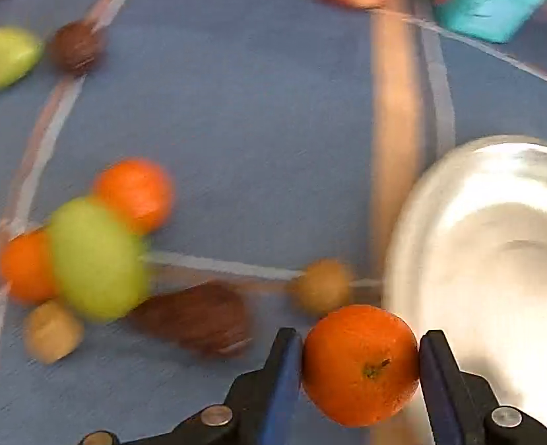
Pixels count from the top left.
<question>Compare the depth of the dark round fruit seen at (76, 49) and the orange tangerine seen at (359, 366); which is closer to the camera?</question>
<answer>the orange tangerine</answer>
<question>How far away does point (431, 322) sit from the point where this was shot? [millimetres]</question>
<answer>approx. 191mm</answer>
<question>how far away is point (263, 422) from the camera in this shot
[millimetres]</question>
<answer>approx. 76mm</answer>
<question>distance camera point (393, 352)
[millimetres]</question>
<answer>approx. 110mm</answer>
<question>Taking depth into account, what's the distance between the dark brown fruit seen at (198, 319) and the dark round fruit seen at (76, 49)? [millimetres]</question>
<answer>approx. 176mm</answer>
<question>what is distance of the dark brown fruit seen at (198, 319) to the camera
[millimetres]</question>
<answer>approx. 158mm</answer>
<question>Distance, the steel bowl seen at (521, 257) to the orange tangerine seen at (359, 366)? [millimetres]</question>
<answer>approx. 168mm</answer>
